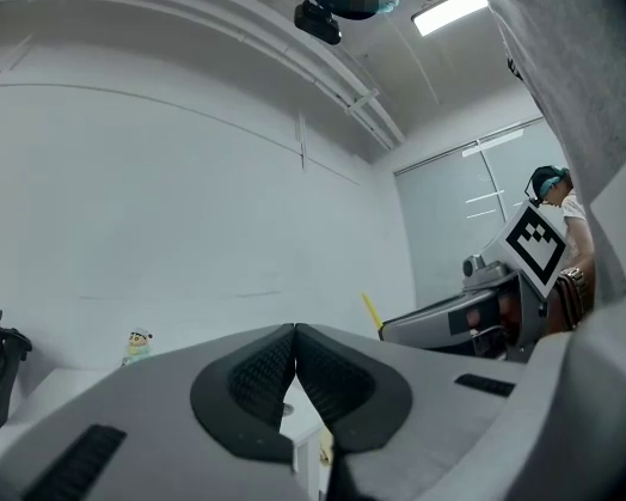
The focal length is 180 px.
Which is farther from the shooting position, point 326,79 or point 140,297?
point 326,79

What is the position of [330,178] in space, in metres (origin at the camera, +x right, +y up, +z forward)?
(0.162, 0.634, 1.527)

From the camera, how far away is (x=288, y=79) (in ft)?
4.55

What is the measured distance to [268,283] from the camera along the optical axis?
967 millimetres

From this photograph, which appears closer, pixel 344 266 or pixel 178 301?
pixel 178 301

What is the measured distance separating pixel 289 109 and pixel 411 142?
1500 millimetres

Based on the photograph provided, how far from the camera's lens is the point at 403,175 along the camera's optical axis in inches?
76.69

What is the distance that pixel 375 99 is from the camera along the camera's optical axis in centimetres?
130.5

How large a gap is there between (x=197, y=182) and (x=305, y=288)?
2.885 feet

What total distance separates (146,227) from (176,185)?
24.3 cm

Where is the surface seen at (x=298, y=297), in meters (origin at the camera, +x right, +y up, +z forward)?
(-0.090, -0.290, 1.099)

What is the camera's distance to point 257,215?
97.6 cm

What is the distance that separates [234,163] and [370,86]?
1.98 meters

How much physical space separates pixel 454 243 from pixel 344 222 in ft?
3.85

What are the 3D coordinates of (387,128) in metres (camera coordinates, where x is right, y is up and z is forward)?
(0.863, 1.337, 1.709)

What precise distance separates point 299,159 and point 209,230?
2.914ft

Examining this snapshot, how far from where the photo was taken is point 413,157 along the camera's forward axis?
184.6 cm

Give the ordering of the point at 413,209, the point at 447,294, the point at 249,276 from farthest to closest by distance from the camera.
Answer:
the point at 413,209
the point at 447,294
the point at 249,276

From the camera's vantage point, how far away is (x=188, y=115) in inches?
27.89

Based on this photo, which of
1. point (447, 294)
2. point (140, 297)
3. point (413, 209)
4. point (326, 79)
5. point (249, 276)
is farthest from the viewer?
point (413, 209)

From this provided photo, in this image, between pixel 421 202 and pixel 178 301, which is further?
pixel 421 202

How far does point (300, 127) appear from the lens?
1.35 metres

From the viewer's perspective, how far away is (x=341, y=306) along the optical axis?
4.535 ft
